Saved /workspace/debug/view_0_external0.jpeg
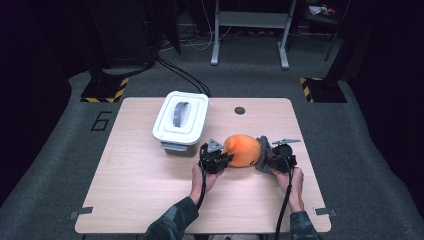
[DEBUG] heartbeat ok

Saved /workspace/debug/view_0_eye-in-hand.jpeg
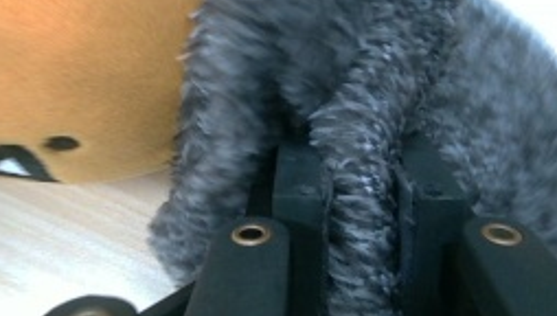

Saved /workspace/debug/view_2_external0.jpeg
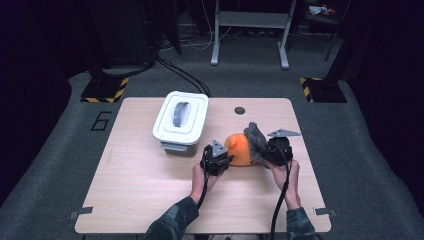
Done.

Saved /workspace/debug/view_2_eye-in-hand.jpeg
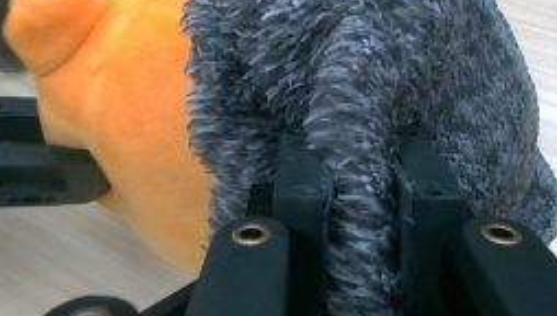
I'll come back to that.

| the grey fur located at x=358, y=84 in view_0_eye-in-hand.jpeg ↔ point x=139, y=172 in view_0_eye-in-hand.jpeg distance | 6.4 cm |
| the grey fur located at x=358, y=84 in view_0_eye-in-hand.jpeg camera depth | 8.2 cm |
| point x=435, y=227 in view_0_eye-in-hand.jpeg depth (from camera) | 7.2 cm |
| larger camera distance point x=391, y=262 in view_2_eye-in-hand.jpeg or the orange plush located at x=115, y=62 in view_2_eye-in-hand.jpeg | The orange plush located at x=115, y=62 in view_2_eye-in-hand.jpeg |
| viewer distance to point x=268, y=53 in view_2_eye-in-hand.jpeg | 8.5 cm |
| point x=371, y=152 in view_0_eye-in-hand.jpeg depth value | 7.8 cm |
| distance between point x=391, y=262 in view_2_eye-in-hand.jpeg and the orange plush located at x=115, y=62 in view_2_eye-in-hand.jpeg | 9.8 cm |
